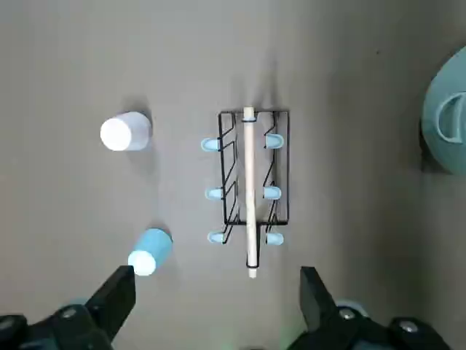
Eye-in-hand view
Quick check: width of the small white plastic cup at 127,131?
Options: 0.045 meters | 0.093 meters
0.093 meters

